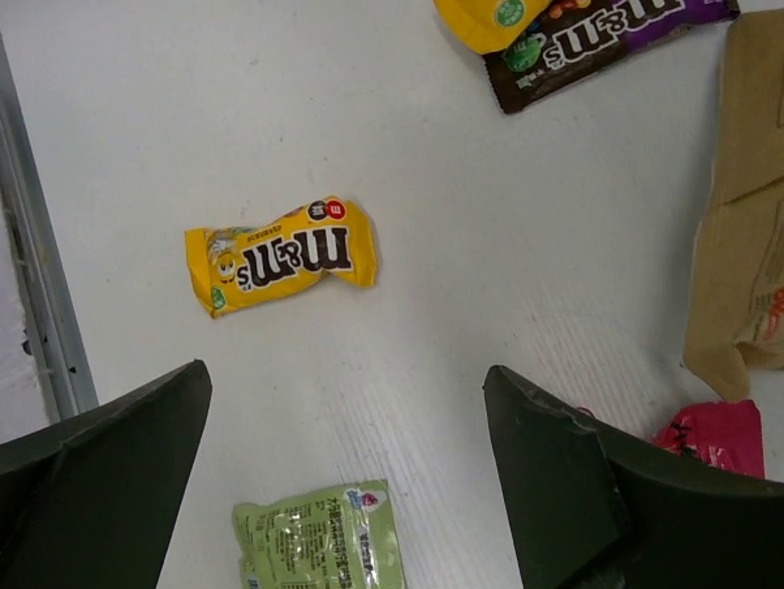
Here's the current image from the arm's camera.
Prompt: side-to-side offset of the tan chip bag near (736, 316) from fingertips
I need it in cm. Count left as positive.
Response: -14.8

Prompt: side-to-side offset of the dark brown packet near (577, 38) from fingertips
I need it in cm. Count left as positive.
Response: -12.5

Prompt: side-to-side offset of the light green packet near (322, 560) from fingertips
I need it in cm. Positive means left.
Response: 2.0

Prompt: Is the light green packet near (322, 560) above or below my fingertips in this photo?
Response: below

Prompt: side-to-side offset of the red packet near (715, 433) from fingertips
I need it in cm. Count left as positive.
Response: -17.4

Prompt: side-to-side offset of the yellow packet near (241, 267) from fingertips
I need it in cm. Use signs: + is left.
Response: 7.5

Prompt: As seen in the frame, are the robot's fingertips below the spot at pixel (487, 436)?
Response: no

